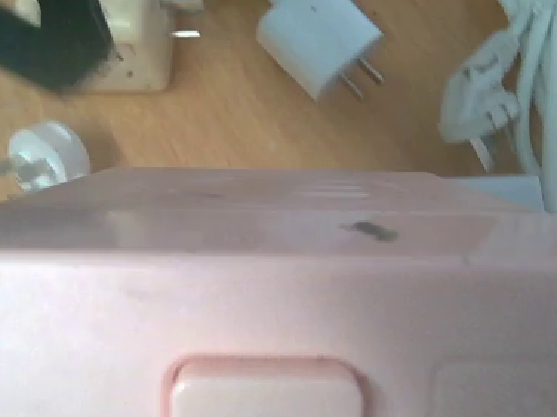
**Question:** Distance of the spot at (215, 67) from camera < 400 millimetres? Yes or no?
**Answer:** Yes

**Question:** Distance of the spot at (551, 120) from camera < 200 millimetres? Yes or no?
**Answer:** No

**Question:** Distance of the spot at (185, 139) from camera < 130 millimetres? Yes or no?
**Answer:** No

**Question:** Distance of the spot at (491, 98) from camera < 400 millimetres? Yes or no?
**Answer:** Yes

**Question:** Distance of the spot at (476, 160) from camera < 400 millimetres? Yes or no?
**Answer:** Yes

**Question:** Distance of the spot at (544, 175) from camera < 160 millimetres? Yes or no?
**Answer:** No

